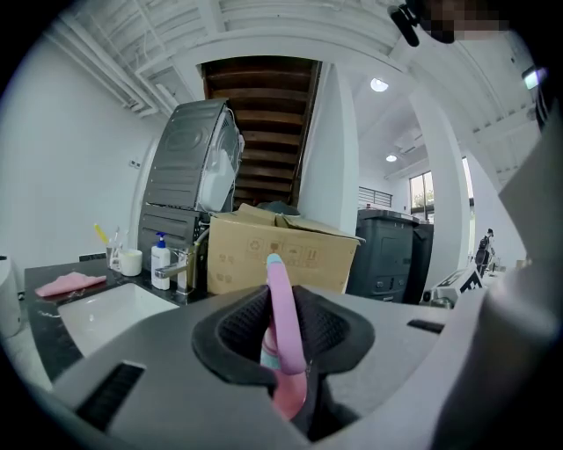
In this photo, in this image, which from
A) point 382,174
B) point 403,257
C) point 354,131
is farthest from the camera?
point 382,174

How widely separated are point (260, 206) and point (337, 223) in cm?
93.4

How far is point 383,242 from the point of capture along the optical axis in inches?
29.55

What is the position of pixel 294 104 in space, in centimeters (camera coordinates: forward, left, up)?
(125.6, -15.5, 141.5)

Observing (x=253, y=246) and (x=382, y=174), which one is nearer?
(x=253, y=246)

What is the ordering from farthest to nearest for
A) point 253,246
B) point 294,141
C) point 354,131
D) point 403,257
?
point 294,141 > point 403,257 > point 354,131 > point 253,246

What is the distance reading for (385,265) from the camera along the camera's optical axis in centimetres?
73.4

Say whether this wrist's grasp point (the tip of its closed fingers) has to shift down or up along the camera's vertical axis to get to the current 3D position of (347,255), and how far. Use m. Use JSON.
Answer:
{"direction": "down", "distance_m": 0.057}

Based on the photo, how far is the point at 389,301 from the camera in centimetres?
71.1

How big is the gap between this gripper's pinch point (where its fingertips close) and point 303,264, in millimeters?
324

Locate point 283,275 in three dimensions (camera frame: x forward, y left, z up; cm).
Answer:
(11.6, -0.2, -4.7)

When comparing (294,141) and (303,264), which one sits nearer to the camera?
(303,264)

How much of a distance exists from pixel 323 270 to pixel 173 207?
899mm

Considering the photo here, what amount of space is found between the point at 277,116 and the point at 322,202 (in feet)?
4.227

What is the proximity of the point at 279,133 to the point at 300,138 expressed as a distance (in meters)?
0.301

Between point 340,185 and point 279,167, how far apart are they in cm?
162.1

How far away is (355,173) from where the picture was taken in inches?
26.30

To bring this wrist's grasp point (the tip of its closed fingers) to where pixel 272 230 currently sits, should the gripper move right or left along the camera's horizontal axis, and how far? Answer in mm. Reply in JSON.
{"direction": "left", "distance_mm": 36}

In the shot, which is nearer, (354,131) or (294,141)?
(354,131)

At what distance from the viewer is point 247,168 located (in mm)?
2112

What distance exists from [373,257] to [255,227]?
2.620ft

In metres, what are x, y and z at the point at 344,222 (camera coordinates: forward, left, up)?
(0.655, -0.330, 0.003)

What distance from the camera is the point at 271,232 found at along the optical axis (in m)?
0.409

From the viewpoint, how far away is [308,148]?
6.195 ft

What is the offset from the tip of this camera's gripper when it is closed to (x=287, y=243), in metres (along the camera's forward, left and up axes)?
(0.301, -0.011, -0.011)

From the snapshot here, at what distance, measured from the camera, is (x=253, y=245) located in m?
0.415

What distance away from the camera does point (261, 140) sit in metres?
1.625
